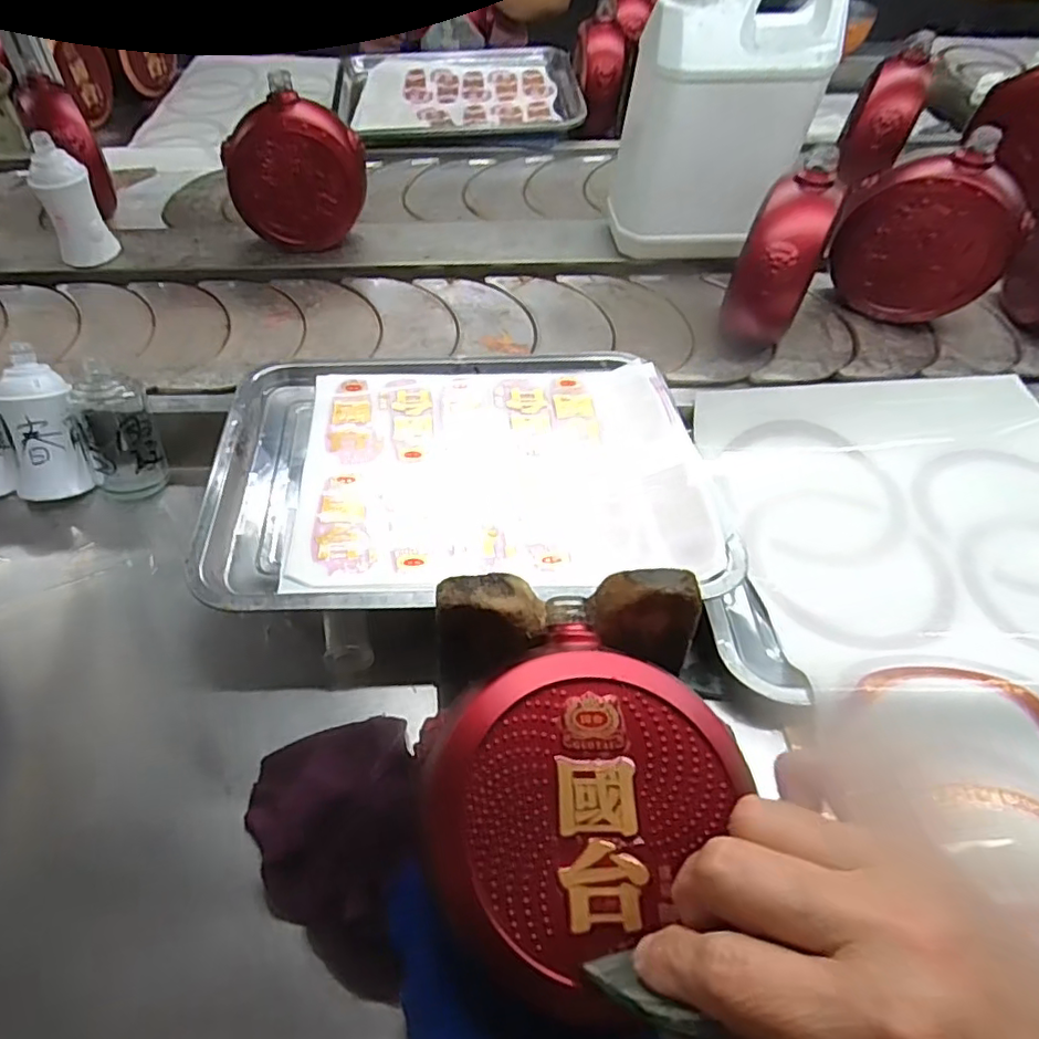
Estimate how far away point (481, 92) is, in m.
0.929
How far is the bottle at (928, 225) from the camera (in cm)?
58.0
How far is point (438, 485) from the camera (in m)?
0.444
